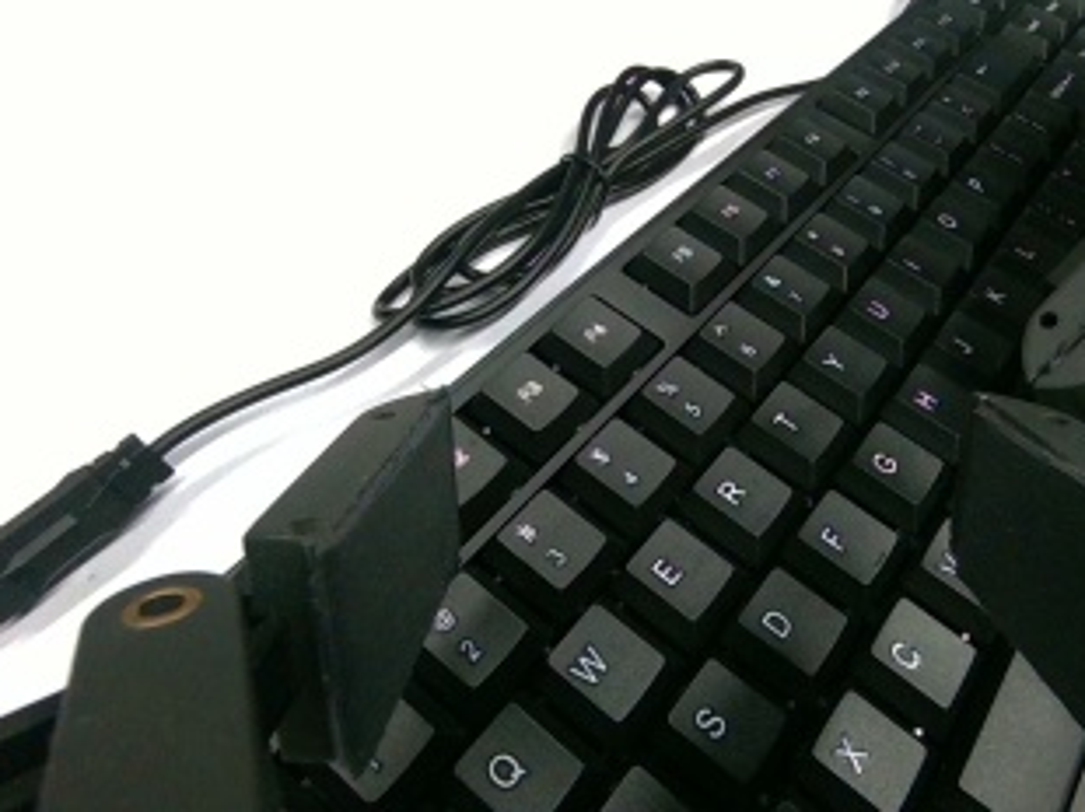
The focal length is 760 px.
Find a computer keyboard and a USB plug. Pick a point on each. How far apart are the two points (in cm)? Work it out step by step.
Computer keyboard: at (715, 645), depth ≈ 12.2 cm
USB plug: at (19, 558), depth ≈ 12.5 cm
Gap in the image plane ≈ 11.6 cm
Depth gap = 12.5 - 12.2 = 0.3 cm
Straight-line distance = sqrt(gap in the image plane^2 + depth gap^2) = sqrt(11.6^2 + 0.3^2) = 11.6 cm
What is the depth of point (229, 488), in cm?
14.7
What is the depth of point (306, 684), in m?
0.067
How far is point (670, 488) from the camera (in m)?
0.134
